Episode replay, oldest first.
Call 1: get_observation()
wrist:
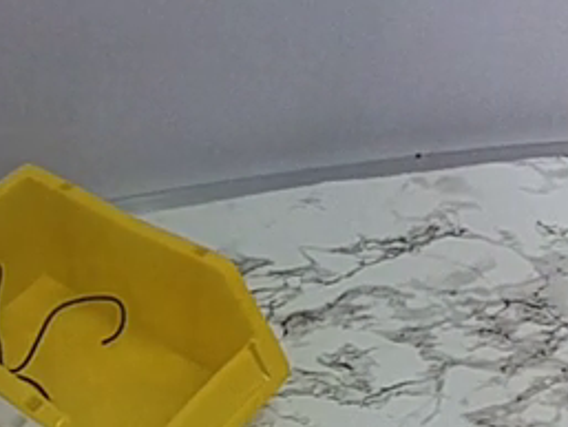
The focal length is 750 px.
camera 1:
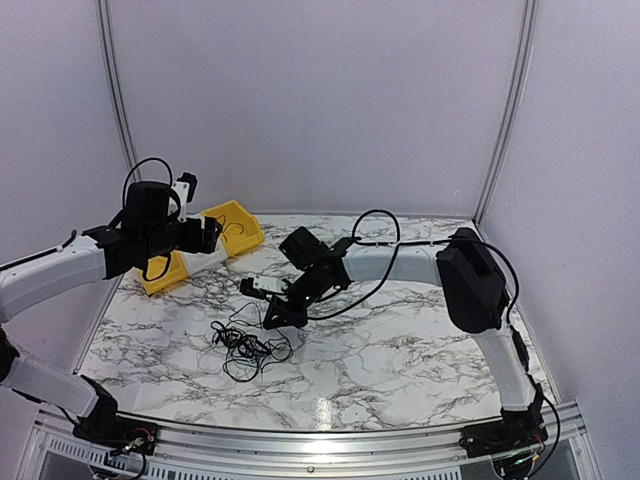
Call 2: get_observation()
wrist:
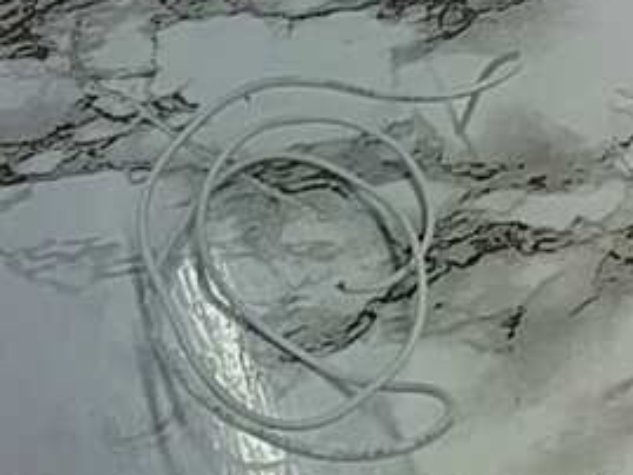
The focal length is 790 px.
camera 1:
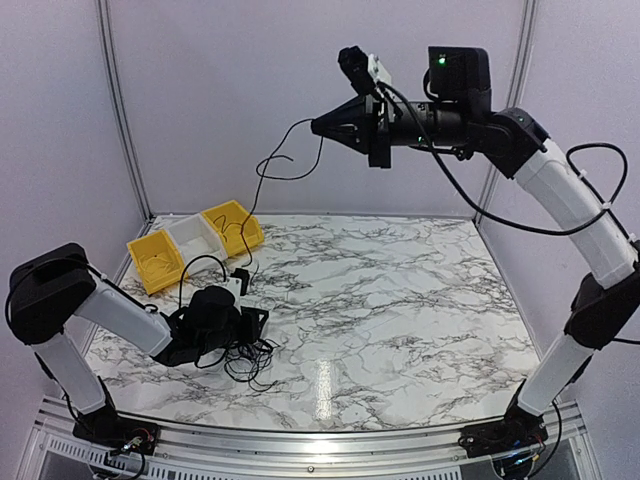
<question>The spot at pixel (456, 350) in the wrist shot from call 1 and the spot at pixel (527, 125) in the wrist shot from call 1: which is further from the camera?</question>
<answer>the spot at pixel (527, 125) in the wrist shot from call 1</answer>
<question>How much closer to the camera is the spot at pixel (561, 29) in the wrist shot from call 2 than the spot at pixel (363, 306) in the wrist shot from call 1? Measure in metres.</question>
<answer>0.245 m</answer>
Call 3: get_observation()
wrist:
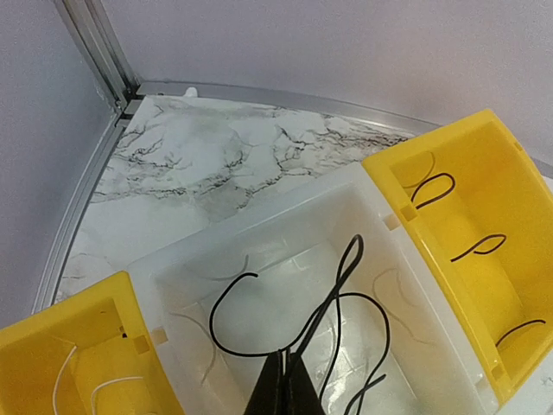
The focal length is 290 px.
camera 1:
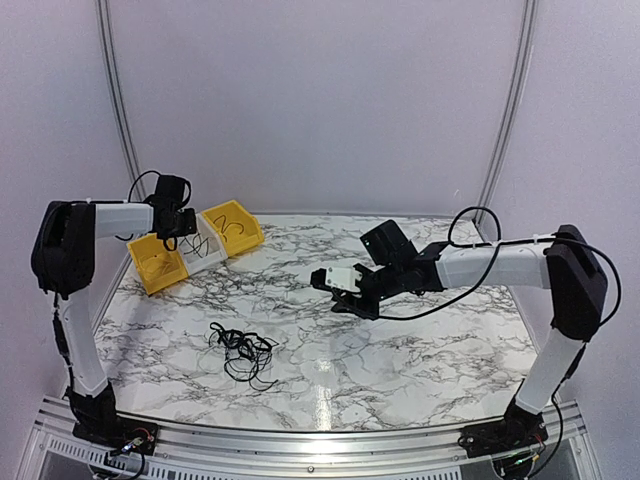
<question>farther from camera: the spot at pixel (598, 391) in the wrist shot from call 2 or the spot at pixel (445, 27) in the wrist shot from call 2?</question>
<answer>the spot at pixel (445, 27) in the wrist shot from call 2</answer>
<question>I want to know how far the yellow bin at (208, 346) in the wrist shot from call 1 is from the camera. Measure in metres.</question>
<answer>approx. 0.385 m</answer>
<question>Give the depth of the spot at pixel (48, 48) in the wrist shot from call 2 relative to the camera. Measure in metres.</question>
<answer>approx. 0.176 m</answer>
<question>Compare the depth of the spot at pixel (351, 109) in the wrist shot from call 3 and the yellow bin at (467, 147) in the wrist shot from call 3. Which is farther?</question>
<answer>the spot at pixel (351, 109) in the wrist shot from call 3</answer>
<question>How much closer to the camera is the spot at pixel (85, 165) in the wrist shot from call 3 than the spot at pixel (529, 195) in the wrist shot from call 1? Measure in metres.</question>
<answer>0.276 m</answer>
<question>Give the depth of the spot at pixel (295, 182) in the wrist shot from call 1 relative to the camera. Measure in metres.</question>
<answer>approx. 0.533 m</answer>
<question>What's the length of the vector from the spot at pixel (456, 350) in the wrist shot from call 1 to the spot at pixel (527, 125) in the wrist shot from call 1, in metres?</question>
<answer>approx. 0.261 m</answer>
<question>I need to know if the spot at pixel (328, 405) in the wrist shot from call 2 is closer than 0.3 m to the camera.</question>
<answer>yes</answer>
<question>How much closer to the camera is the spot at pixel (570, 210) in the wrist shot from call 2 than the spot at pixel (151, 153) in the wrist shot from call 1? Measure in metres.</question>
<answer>0.333 m</answer>
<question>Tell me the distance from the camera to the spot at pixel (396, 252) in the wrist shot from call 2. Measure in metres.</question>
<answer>approx. 0.165 m</answer>
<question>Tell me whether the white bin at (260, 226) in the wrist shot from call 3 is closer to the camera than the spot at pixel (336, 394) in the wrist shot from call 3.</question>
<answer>yes</answer>
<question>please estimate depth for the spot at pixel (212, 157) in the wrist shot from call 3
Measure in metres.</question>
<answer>approx. 0.233 m</answer>
